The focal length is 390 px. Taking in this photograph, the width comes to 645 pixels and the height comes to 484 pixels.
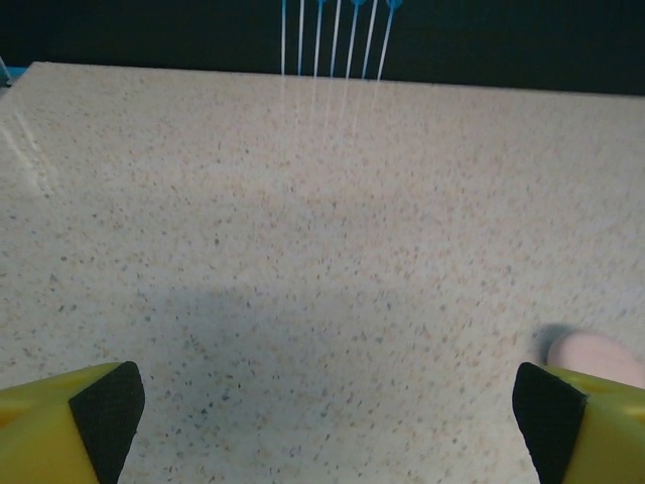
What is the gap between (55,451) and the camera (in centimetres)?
6.6

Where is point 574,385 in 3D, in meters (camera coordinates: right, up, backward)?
(0.050, -0.029, -0.077)

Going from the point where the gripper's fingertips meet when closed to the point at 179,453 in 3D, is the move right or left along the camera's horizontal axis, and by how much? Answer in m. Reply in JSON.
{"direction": "left", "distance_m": 0.071}

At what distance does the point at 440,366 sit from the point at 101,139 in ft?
1.080

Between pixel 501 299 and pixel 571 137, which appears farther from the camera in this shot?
pixel 571 137

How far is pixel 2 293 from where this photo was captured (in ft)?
0.780

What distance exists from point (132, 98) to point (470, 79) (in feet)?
1.223

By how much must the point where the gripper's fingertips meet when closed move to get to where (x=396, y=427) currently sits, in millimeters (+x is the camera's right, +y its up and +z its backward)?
(38, -64, -114)

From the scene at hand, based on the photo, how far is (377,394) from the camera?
0.714 feet

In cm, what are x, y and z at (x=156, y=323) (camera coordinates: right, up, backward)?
(-9.9, -4.9, -23.4)

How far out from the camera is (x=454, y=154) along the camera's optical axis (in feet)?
1.214

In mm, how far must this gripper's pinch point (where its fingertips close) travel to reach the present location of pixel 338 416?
130

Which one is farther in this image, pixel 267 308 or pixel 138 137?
pixel 138 137

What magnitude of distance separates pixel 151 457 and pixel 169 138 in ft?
0.852

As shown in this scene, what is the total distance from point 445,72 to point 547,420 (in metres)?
0.449

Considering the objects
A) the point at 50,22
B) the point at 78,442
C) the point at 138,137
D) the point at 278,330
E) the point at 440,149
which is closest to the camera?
the point at 78,442

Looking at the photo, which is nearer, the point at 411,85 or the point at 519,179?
the point at 519,179

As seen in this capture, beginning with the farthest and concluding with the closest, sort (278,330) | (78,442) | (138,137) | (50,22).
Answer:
(50,22), (138,137), (278,330), (78,442)

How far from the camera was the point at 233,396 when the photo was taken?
0.211m

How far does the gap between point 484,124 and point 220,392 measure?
36.2 cm

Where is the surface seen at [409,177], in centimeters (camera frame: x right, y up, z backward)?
(7.6, 5.5, -34.2)

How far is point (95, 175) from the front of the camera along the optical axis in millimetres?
311

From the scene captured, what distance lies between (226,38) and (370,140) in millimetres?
195

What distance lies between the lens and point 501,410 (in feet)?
0.714

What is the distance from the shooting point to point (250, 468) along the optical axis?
18.9 cm

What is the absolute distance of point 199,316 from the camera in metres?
0.239

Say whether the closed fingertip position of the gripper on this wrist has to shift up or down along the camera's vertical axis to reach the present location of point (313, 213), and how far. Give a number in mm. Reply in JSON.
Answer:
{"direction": "up", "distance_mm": 56}
